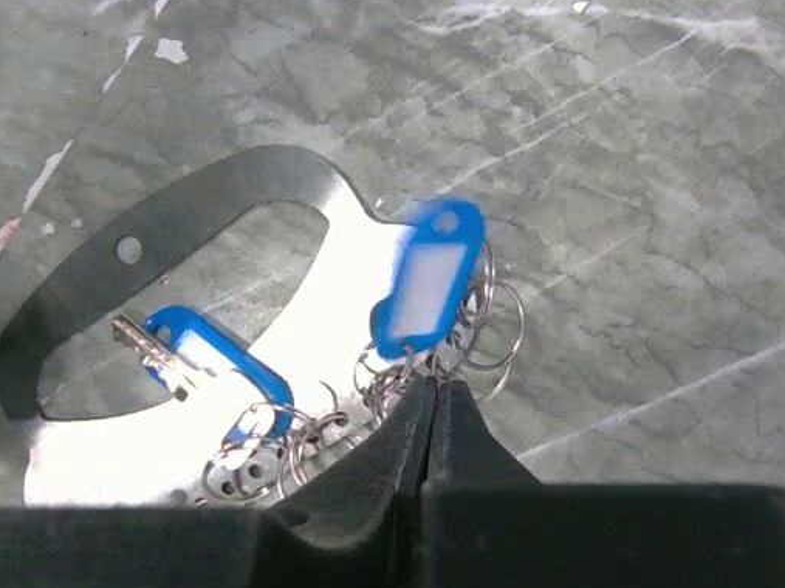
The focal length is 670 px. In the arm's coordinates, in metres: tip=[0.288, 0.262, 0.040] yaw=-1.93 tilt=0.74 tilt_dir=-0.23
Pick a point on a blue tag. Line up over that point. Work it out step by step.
Blue tag: pixel (415, 313)
Where the gripper would land: (460, 364)
Gap right in the image ≈ -0.011 m
Gap up in the image ≈ 0.013 m
Image right, in the arm's axes = (cos(yaw), sin(yaw)) = (cos(-1.93), sin(-1.93)) = (-0.352, -0.936)
Image up, in the arm's axes = (-sin(yaw), cos(yaw)) = (0.936, -0.352)
Move = gap right × image right + gap up × image up = -0.011 × (-0.352, -0.936) + 0.013 × (0.936, -0.352) = (0.016, 0.006) m
Target = tip + move = (0.288, 0.262) + (0.016, 0.006) = (0.304, 0.268) m
Distance to move = √(0.016² + 0.006²) = 0.017 m
Already lined up (within 0.02 m)? 0.017 < 0.02, so yes
